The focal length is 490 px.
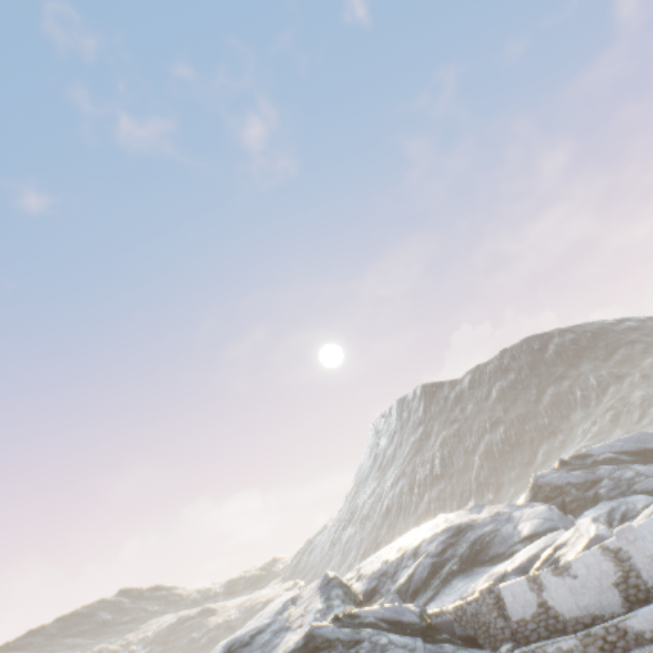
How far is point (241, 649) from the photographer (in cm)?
2570

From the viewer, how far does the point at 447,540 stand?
30726 millimetres

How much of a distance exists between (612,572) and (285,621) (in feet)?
55.2

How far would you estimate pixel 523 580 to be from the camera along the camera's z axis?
59.7 feet

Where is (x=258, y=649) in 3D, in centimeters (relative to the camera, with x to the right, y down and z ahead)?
(-310, 1592, 2475)

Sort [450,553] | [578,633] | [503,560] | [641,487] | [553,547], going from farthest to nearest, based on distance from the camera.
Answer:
[641,487]
[450,553]
[503,560]
[553,547]
[578,633]

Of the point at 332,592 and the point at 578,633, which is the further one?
the point at 332,592

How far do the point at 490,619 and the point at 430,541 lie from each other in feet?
42.7

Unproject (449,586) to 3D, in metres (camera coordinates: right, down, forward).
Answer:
(6.99, 14.45, 26.63)

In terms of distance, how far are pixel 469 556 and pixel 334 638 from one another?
12985mm

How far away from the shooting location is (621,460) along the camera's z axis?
1423 inches

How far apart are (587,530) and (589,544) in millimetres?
1756

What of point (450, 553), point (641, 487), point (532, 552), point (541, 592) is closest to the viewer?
point (541, 592)

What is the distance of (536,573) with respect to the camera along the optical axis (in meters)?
17.9

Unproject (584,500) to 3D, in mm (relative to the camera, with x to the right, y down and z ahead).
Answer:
(19302, 12956, 34422)

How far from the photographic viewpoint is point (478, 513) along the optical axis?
34780 millimetres

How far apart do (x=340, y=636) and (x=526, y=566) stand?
34.9 feet

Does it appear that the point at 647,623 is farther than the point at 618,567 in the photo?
No

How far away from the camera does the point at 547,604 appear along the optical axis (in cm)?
1746

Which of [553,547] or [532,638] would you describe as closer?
[532,638]

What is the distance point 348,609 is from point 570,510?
19.8 metres

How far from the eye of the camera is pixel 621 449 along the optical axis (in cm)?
3707

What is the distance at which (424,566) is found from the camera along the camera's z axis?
2871cm
